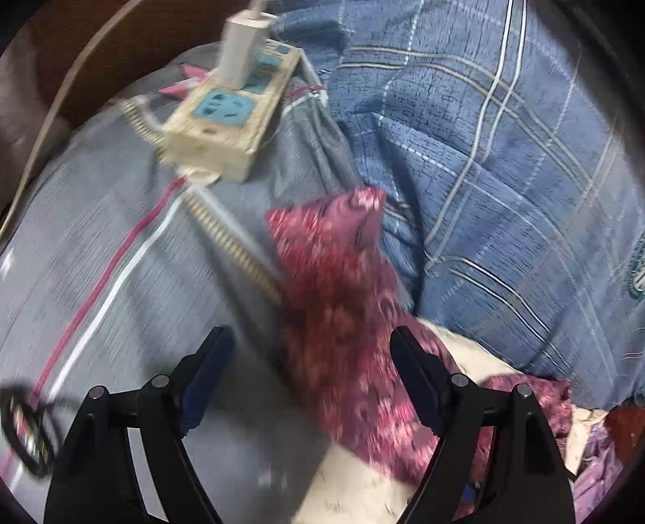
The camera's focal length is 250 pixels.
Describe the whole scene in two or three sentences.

Several fabrics lie bunched together: a grey one with pink, white and yellowish stripes on the left, a blue one with pale lines on the upper right, and a dark pink floral one in the middle. A cream power strip with blue sockets rests on the grey fabric near the top. Black gripper jaws reach in from the bottom edge.

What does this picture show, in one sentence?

Black gripper jaws are positioned over a jumble of grey striped, blue and dark pink floral fabrics, with a power strip lying on top.

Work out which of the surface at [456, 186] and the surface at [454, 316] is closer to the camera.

The surface at [456, 186]

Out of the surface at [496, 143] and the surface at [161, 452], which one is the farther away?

The surface at [496, 143]

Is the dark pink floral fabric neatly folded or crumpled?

Crumpled

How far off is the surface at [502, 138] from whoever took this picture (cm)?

12.0 cm

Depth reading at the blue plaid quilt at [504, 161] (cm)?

13.3 cm

